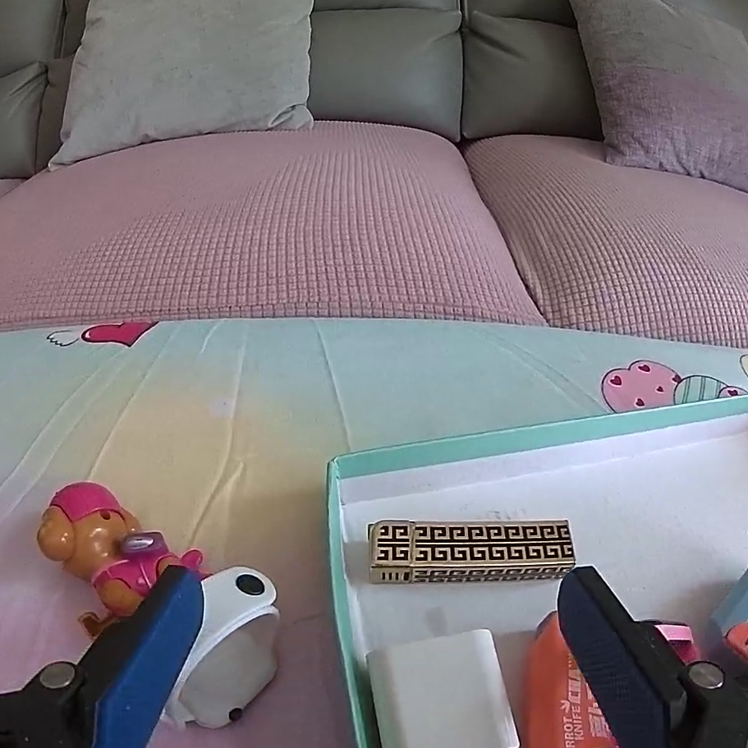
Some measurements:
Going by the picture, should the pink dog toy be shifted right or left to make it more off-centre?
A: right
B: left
B
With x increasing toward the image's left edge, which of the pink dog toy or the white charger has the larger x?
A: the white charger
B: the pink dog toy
B
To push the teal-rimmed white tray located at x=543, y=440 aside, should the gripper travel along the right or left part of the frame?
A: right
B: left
A
